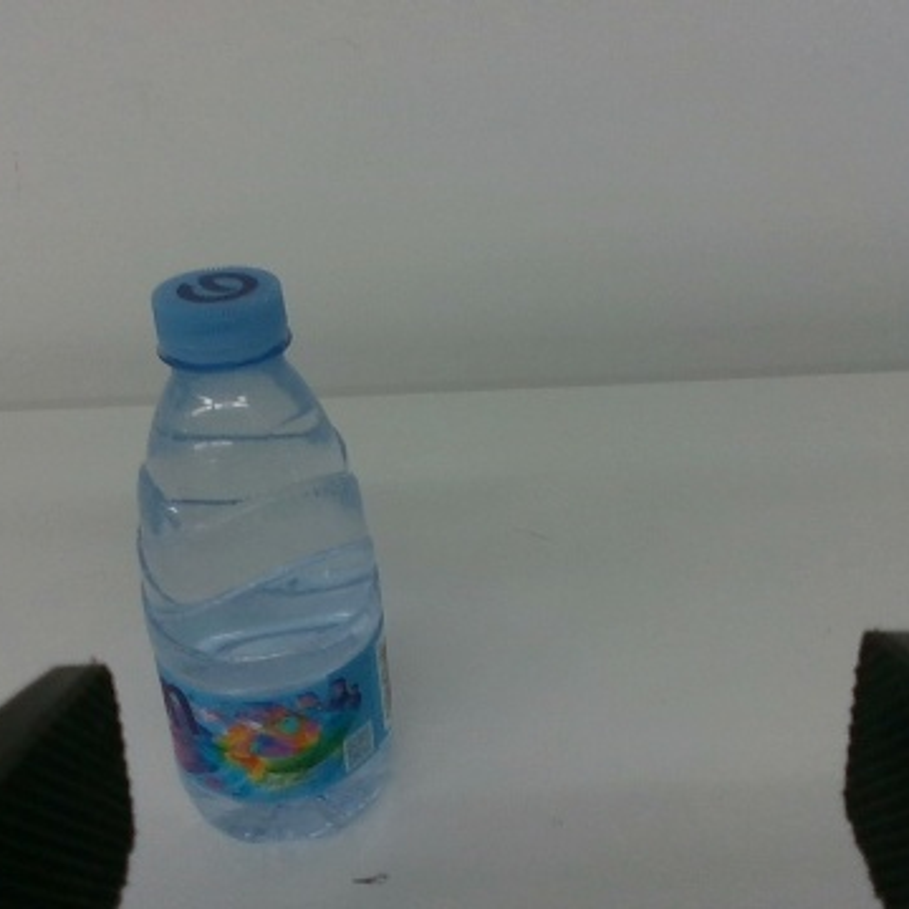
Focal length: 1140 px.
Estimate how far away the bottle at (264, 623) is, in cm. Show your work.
True size ≈ 15.9 cm
Edge pixels: (225, 268), (288, 835)
Size in the image = sqrt((288 - 225)^2 + (835 - 268)^2) = 570 px
Depth = focal length * true size / size in the image = 1140 * 15.9 / 570 = 31.8 cm
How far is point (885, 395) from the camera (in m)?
0.571
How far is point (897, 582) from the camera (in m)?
0.431
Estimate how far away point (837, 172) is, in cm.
59.7
